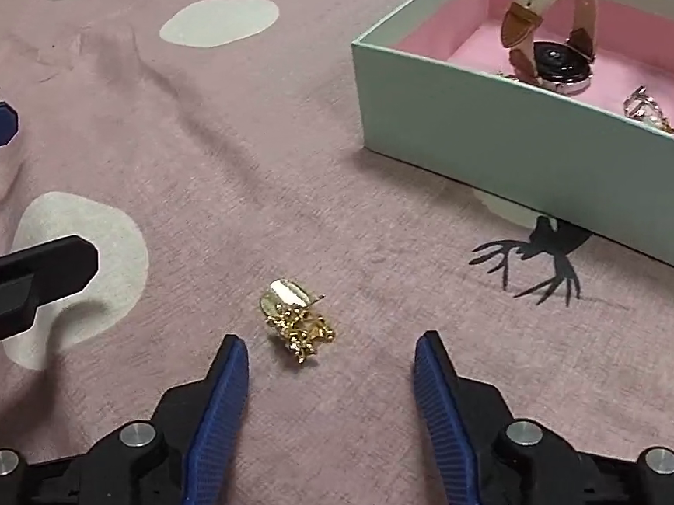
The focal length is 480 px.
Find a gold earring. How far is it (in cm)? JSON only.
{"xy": [295, 320], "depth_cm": 13.7}
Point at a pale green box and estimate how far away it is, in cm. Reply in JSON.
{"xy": [608, 157], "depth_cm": 12.8}
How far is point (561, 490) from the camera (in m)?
0.061
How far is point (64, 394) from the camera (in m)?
0.113
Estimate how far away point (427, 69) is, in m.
0.149
